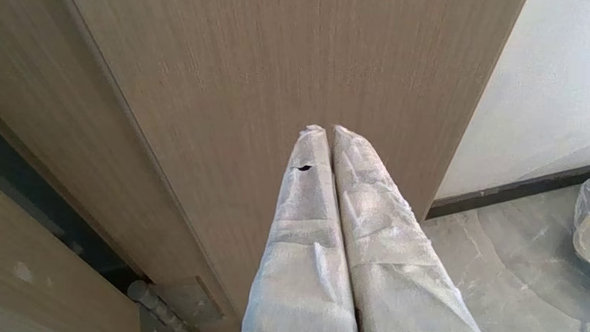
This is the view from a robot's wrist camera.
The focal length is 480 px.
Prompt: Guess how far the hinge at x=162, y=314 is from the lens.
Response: 50.2 cm or so.

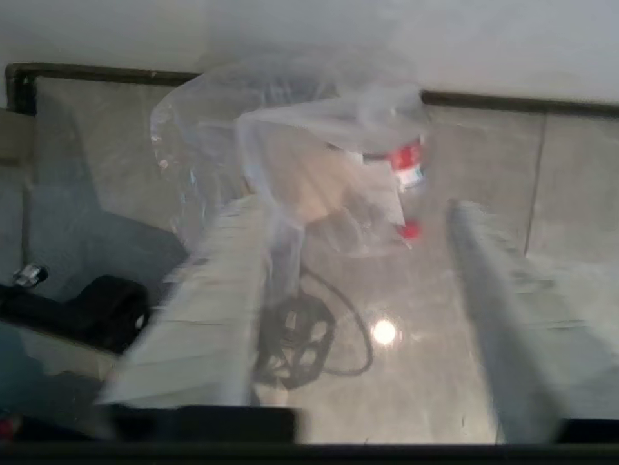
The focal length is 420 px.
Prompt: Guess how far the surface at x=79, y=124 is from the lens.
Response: 68.3 cm or so.

